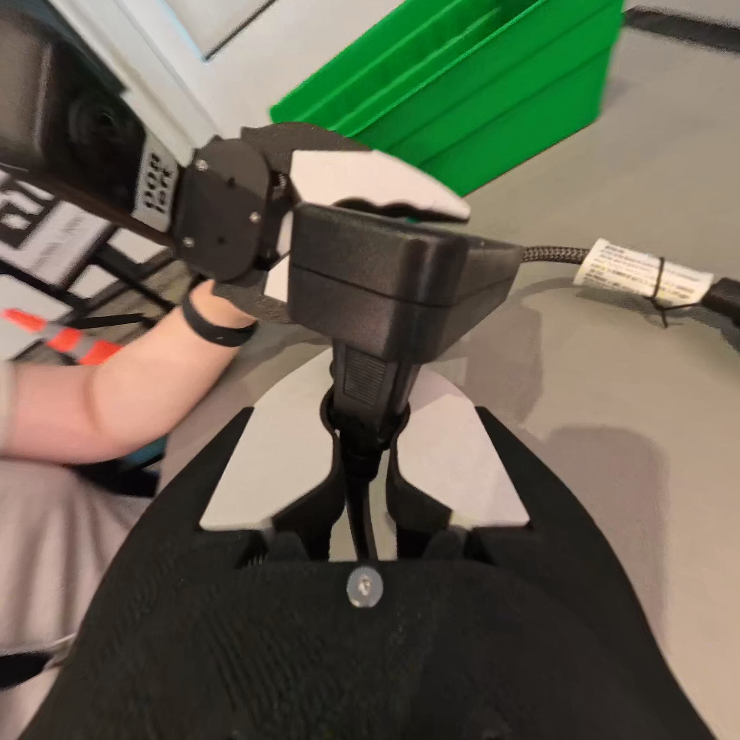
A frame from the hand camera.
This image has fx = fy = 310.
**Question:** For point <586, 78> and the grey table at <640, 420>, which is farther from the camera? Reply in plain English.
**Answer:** Of point <586, 78> and the grey table at <640, 420>, the one farther from the camera is point <586, 78>.

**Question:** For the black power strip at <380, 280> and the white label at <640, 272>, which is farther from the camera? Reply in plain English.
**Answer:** Of the black power strip at <380, 280> and the white label at <640, 272>, the one farther from the camera is the white label.

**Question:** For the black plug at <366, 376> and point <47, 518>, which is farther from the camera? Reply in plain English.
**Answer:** Of the black plug at <366, 376> and point <47, 518>, the one farther from the camera is point <47, 518>.

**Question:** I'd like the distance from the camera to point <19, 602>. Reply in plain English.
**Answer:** In camera coordinates, point <19, 602> has a depth of 0.23 meters.

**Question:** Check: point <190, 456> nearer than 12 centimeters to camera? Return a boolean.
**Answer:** False

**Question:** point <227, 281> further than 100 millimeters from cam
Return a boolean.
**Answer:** True

